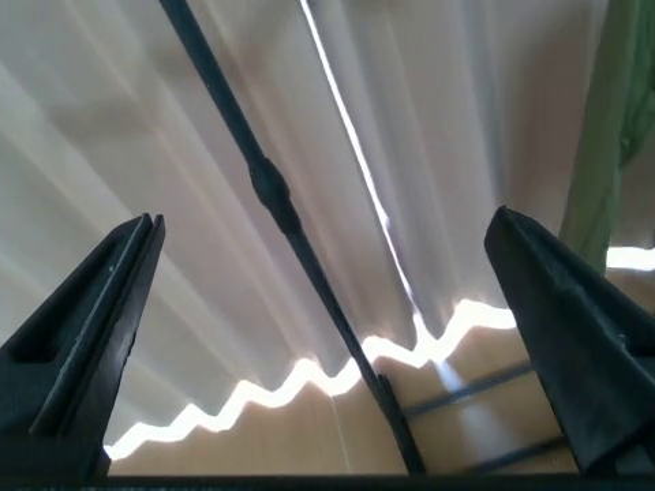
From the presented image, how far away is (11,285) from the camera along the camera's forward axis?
757 mm

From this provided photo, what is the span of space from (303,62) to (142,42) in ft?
0.71

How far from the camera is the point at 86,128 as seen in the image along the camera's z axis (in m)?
0.61

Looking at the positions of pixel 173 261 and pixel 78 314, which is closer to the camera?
pixel 78 314

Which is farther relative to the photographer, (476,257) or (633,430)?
(476,257)

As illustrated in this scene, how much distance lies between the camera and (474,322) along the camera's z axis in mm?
1161

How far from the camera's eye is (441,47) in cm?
66.0

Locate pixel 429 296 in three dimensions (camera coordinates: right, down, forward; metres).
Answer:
(0.231, 0.117, 1.049)

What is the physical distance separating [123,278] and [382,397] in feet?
2.51

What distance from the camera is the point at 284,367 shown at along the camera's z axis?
119.1 centimetres

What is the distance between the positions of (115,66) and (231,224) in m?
0.33

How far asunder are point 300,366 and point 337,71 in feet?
2.68

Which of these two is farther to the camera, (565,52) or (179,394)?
(179,394)

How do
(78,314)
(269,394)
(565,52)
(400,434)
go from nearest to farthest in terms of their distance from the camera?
(78,314) < (565,52) < (400,434) < (269,394)

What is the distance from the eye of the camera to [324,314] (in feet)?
3.31

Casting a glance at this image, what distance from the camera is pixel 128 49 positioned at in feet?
1.82

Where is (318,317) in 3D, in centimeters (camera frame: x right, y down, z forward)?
(-2.3, 16.2, 101.4)

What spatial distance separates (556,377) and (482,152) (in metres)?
0.73

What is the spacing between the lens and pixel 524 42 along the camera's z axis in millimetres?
688

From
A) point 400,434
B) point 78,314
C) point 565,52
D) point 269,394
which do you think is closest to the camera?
point 78,314

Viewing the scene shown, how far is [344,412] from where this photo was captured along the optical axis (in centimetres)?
113.8

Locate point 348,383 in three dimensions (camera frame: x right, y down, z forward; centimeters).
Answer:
(5.3, 36.5, 118.2)

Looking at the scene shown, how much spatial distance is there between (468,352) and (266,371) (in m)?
0.51
